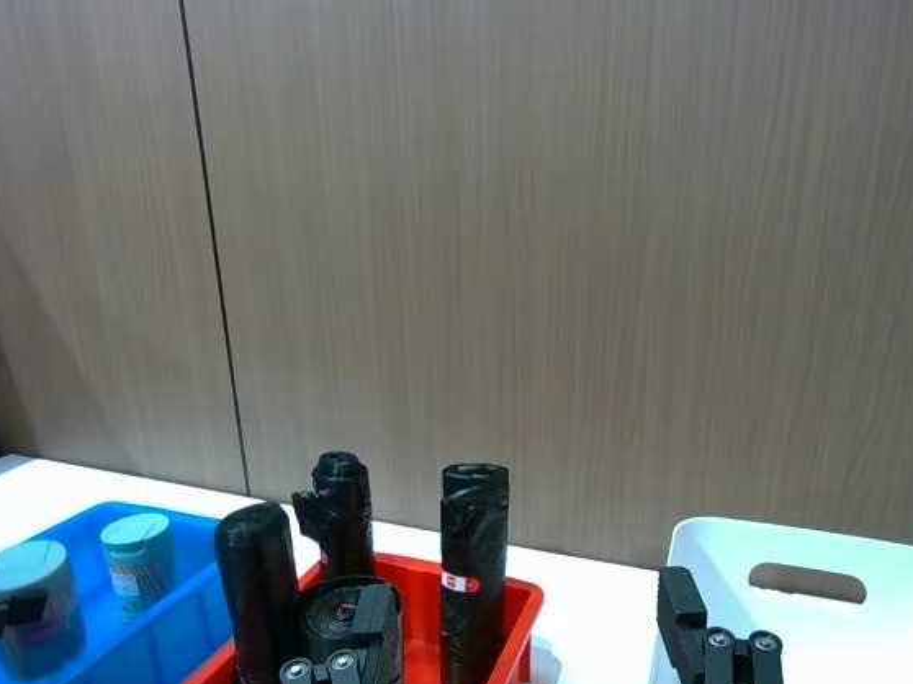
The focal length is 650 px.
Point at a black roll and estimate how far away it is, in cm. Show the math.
Position in the image: (473, 508)
Edge pixels: (444, 580), (503, 580)
Apparent size = 503 - 444 = 59 px
Real size ≈ 4.0 cm
Distance from the camera = focal length · real size / apparent size = 650 · 4.0 / 59 = 44.1 cm
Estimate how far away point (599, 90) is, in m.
0.506
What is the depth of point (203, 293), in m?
0.682
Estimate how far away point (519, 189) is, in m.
0.548
